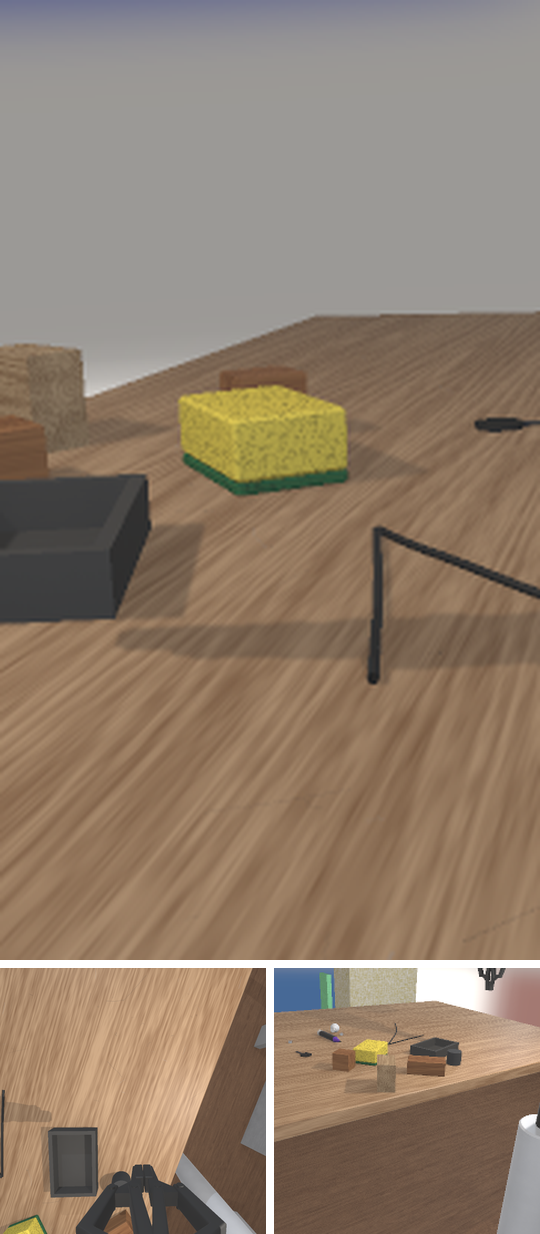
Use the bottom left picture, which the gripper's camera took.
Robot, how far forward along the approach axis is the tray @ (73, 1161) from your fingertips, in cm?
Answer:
16 centimeters
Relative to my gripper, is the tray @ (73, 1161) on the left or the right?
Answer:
left
